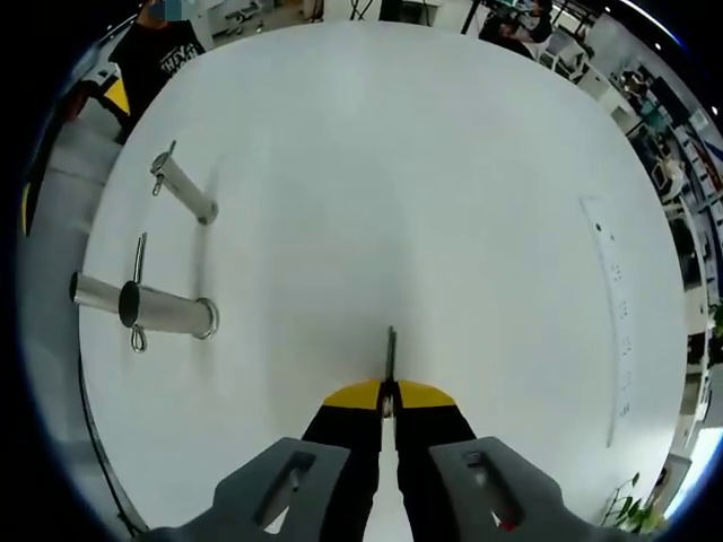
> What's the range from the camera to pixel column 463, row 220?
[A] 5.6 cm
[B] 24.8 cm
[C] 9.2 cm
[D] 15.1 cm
[D] 15.1 cm
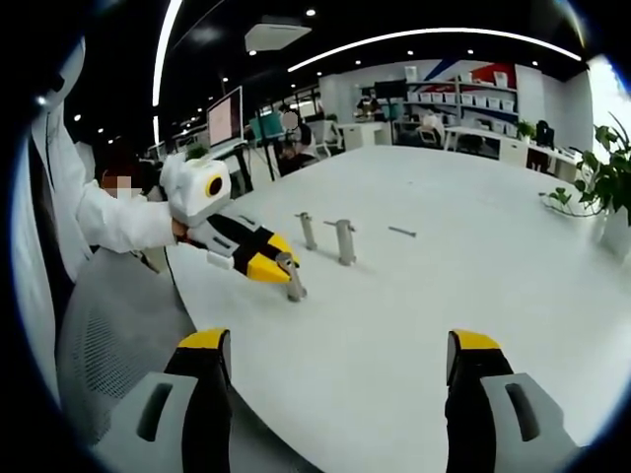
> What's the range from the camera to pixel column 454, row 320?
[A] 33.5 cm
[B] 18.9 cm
[B] 18.9 cm
